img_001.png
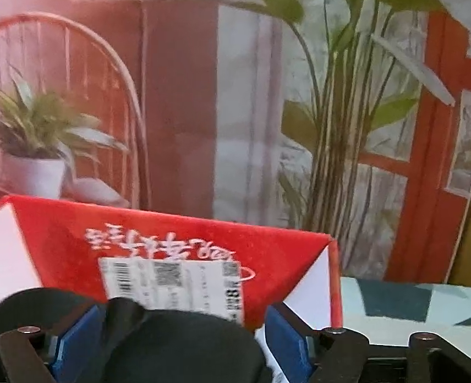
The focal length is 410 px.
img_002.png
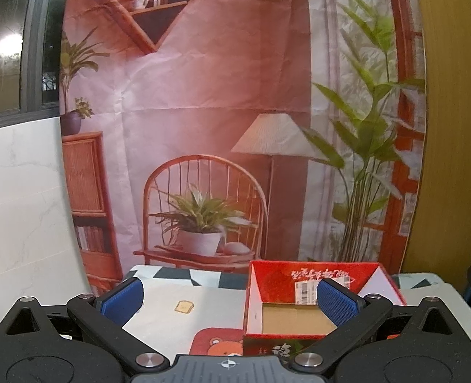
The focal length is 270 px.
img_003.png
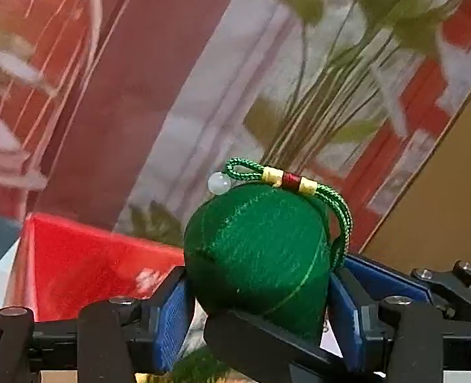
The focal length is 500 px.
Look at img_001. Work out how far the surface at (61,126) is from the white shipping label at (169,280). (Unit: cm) 41.9 cm.
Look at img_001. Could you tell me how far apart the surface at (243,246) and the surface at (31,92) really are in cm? 51.6 cm.
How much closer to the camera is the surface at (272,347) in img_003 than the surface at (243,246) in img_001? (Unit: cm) 21.5 cm.
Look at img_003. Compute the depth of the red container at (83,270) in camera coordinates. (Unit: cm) 33.8 cm.
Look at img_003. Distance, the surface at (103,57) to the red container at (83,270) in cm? 27.4 cm.
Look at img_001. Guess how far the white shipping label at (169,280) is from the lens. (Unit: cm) 36.8 cm.
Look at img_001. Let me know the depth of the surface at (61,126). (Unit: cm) 65.4 cm.
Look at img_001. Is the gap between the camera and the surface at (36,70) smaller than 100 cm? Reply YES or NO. YES.
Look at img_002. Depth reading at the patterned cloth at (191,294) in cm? 63.1 cm.
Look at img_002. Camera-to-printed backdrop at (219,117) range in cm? 73.4 cm.
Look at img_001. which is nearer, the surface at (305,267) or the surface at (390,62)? The surface at (305,267).
